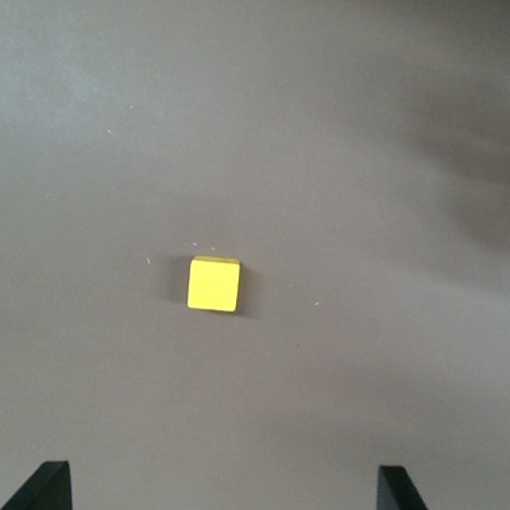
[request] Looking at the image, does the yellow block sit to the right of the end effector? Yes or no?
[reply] no
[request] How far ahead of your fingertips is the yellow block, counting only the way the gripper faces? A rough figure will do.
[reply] 0.38 m
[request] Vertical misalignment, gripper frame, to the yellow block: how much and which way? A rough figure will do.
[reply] 0.03 m up
